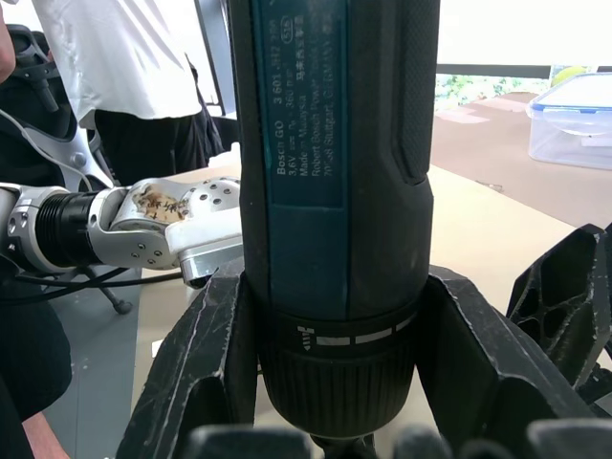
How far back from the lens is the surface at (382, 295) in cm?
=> approx. 6.7 cm
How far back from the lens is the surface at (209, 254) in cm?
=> approx. 15.2 cm
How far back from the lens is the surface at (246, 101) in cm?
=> approx. 6.2 cm
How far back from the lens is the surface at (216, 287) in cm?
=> approx. 7.3 cm
